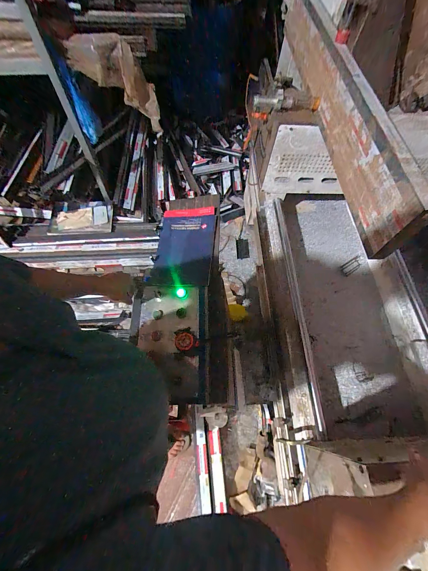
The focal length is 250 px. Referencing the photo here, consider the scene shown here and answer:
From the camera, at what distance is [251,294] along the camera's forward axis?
5.747ft

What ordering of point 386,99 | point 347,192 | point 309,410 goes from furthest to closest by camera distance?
point 386,99 → point 309,410 → point 347,192

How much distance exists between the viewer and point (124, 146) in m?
2.104

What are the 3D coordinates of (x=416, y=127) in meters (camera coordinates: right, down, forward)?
(0.881, -0.688, 1.085)

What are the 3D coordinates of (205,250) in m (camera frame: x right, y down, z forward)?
(-0.030, -0.126, 0.906)

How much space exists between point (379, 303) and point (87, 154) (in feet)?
6.520

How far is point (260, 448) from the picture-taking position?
51.70 inches

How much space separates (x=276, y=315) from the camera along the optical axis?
4.102ft

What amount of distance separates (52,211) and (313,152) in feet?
6.101

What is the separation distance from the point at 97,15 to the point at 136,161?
0.864 metres

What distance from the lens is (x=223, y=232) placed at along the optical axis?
6.688 ft

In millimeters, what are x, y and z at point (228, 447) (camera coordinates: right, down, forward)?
(81, 879, 1356)

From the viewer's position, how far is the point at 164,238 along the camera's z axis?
96.7 cm

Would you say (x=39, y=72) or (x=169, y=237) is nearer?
(x=169, y=237)

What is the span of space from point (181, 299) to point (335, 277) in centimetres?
93.1

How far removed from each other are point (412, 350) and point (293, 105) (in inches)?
44.53

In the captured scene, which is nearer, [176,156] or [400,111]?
[400,111]

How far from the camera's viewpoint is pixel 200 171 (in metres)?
2.181

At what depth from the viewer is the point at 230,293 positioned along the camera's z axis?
5.577 ft

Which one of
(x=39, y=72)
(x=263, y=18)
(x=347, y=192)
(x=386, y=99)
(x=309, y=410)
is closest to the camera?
(x=347, y=192)

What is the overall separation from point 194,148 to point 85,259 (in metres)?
1.405

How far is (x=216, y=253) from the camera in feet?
2.922
